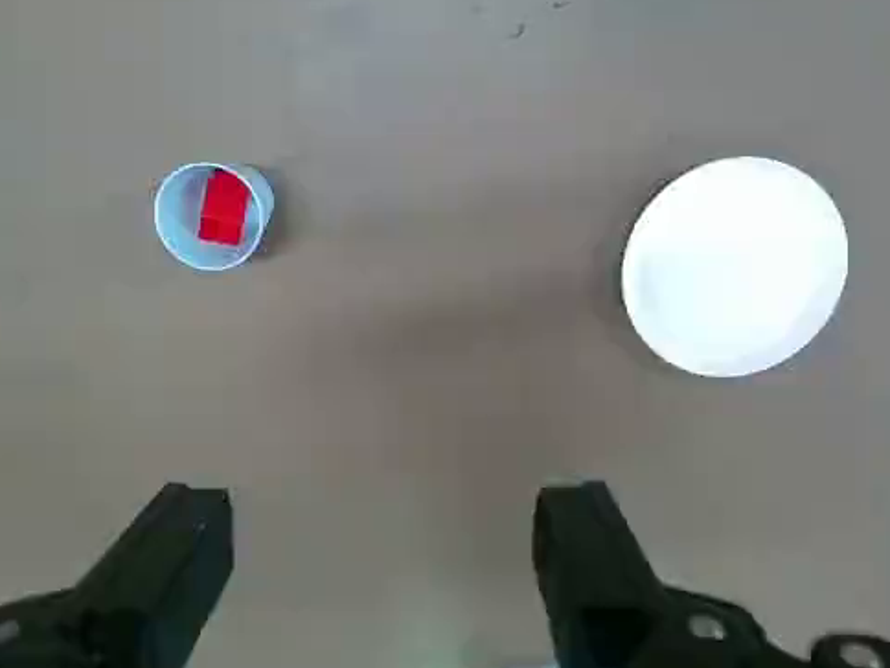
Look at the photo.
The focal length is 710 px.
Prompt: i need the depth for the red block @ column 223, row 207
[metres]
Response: ~0.534 m

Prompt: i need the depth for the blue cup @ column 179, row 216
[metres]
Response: ~0.524 m

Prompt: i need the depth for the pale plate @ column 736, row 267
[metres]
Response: ~0.585 m

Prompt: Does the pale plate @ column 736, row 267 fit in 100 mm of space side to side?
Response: no

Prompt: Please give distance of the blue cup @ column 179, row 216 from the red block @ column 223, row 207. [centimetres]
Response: ~3.2 cm

